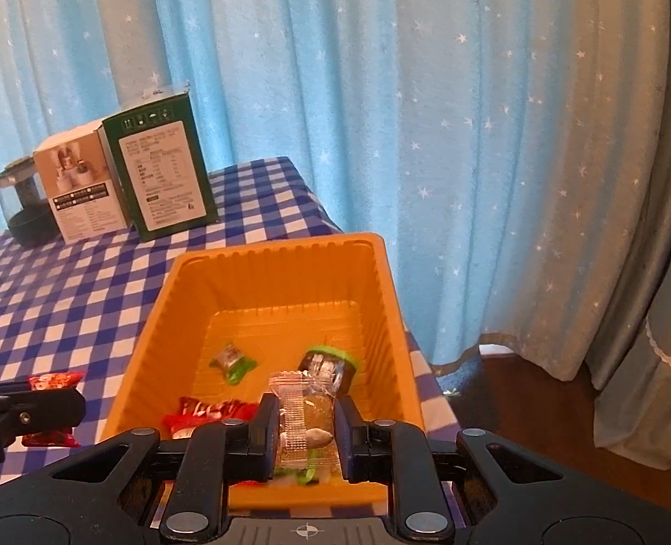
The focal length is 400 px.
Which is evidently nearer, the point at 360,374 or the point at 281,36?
the point at 360,374

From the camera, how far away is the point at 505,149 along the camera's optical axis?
33.28 inches

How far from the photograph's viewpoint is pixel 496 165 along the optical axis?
862 mm

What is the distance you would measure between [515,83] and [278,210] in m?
0.592

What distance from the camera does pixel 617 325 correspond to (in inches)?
39.41

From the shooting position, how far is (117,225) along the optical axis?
0.620 metres

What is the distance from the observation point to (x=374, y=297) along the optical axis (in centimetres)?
35.5

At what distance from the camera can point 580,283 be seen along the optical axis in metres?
1.002

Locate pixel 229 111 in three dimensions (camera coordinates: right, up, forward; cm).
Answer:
(-20.9, 33.2, 77.2)

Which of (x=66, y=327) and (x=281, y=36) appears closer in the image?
(x=66, y=327)

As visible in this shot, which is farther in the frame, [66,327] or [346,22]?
[346,22]

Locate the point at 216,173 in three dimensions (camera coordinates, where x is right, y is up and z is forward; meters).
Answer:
(-0.236, 0.202, 0.784)

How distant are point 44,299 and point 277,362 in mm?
382

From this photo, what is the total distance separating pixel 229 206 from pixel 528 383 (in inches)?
42.25

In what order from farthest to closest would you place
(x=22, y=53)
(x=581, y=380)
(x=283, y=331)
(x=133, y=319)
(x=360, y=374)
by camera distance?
1. (x=581, y=380)
2. (x=22, y=53)
3. (x=133, y=319)
4. (x=283, y=331)
5. (x=360, y=374)

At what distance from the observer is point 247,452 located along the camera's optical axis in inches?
3.35

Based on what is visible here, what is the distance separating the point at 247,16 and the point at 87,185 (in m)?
0.427

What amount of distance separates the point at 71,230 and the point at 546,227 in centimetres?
109.5

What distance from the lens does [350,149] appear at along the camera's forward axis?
2.875ft

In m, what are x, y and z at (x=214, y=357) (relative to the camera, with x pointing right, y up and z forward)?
(-0.109, -0.077, 0.354)

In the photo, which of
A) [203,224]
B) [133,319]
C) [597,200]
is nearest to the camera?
[133,319]

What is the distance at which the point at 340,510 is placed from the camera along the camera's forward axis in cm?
24.2

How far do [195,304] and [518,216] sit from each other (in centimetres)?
86.1
